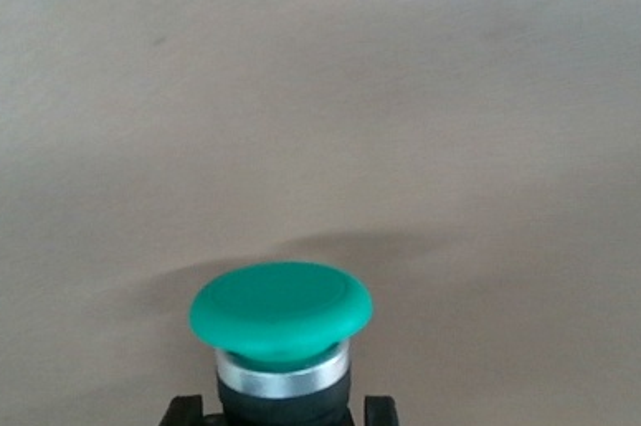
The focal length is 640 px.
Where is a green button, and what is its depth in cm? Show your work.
Position in the image: (276, 314)
Endpoints: (190, 312), (370, 312)
Size in pixels = 370 - 190 = 180 px
True size: about 3.7 cm
Distance from the camera = focal length * true size / size in pixels = 640 * 3.7 / 180 = 13.2 cm
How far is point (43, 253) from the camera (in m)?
0.166
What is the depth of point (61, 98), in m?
0.157
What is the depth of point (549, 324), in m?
0.189
